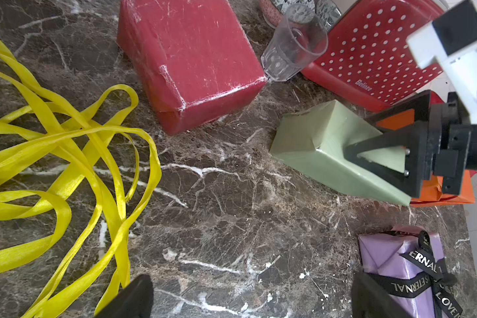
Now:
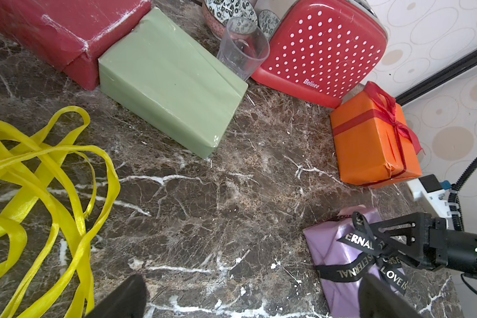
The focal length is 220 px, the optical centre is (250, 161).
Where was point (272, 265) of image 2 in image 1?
[301, 275]
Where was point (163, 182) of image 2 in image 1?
[202, 173]
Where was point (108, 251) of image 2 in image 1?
[145, 238]
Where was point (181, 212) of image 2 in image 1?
[217, 207]
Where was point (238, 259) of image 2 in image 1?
[268, 264]
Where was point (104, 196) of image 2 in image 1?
[145, 182]
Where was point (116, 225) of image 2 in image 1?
[154, 212]
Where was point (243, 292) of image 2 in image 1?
[269, 298]
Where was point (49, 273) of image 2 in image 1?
[89, 253]
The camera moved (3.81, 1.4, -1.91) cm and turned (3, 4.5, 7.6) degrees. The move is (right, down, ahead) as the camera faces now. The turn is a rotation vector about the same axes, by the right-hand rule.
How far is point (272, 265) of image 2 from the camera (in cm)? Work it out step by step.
Match in image 1: (301, 275)
Lens distortion: small, but non-square pixels can throw off triangulation
Depth by eye: about 35.6 cm
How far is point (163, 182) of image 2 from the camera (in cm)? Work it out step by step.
Match in image 1: (202, 173)
Lens distortion: small
Corrected for the turn = (202, 173) rotated by (-3, -4.5, -7.6) degrees = (186, 193)
Parallax in x = 186 - 163 = 23 px
Pixels from centre = 186 - 250 = -64 px
Depth = (focal length * move right - pixels from centre * move ahead) / parallax = (220 * 3.81 - (-64) * (-1.91)) / 23 = (838.2 - 122.24) / 23 = 715.96 / 23 = 31.1 cm
